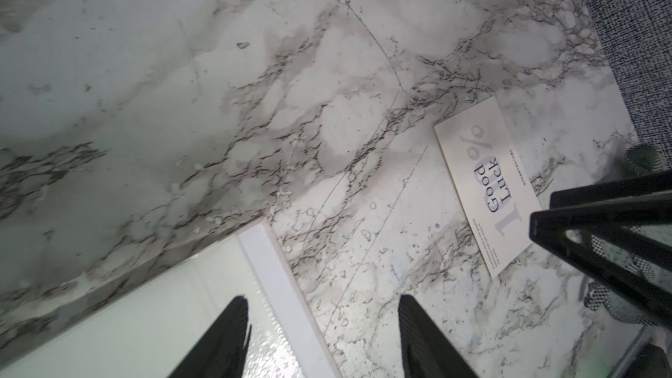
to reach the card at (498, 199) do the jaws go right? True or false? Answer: true
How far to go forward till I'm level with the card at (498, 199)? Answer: ~14.2 cm
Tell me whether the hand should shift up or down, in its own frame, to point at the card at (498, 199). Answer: down
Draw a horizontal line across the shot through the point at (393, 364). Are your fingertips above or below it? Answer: above
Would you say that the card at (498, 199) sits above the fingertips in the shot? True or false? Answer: true
